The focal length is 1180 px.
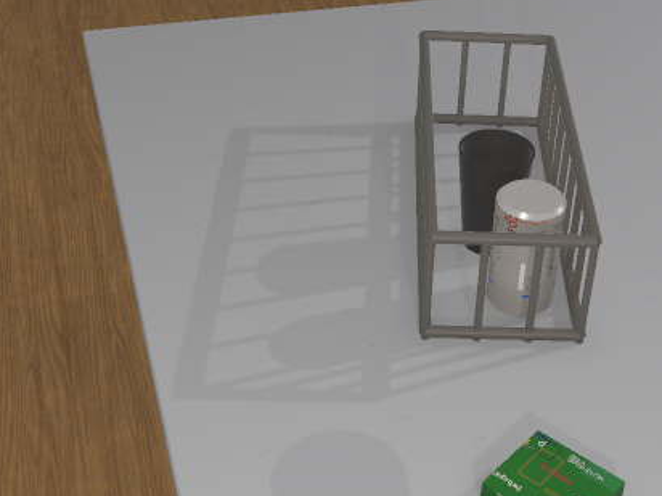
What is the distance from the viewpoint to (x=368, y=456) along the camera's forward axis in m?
0.988

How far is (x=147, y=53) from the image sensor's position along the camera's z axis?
1.559 metres

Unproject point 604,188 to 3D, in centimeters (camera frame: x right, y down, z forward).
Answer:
(30.9, -6.7, 131.4)

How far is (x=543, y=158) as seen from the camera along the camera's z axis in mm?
1343

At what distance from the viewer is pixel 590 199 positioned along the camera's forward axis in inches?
42.43

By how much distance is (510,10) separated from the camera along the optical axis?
1682 millimetres

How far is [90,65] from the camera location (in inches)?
60.35

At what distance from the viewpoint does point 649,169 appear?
4.418 ft

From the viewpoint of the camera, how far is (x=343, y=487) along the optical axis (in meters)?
0.962

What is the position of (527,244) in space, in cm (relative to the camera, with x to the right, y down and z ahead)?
(17.4, -0.3, 103.2)

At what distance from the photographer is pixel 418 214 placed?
1.250m

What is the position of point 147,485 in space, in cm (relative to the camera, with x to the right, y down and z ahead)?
(-31.0, 40.3, 204.0)
